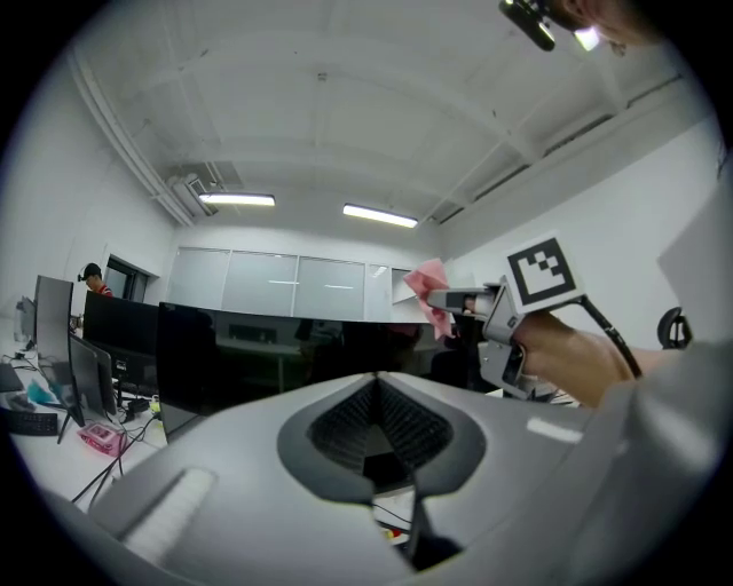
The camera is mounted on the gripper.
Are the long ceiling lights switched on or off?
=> The long ceiling lights are switched on.
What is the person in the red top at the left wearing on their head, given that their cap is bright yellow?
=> The cap on that person's head is dark, not bright yellow.
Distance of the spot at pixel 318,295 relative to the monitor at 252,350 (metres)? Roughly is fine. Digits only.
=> 2.6
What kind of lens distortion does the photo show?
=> Wide-angle fisheye distortion
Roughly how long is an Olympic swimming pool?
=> 50 metres
